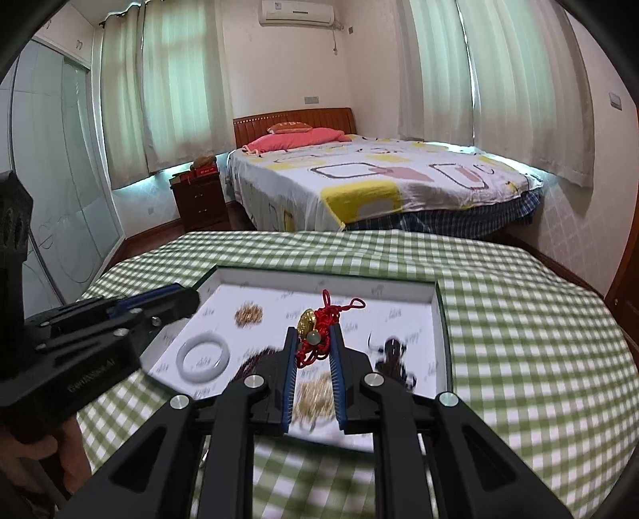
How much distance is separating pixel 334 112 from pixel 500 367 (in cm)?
292.1

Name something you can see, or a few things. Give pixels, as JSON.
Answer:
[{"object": "pale jade bangle", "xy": [202, 357]}]

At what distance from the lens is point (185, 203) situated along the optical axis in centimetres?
192.8

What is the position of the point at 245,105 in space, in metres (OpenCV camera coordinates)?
(-0.686, -1.738, 2.025)

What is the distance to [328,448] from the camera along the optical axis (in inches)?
6.58

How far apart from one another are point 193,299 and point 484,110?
183.2 cm

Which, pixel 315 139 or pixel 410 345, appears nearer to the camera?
pixel 410 345

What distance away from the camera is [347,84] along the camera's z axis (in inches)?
88.46

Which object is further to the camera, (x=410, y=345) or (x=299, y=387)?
(x=410, y=345)

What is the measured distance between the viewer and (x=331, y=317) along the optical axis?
130 millimetres

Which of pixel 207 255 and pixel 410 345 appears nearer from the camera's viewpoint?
pixel 410 345

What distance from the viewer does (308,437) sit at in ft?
0.582

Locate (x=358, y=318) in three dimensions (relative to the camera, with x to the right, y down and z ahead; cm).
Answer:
(5.7, 5.4, 29.3)

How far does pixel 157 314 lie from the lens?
11.6cm

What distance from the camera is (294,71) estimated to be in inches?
78.60

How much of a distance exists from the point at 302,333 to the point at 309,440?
0.106 m

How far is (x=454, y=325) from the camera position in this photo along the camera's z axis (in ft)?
0.856

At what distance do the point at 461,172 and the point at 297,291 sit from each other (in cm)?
91.5
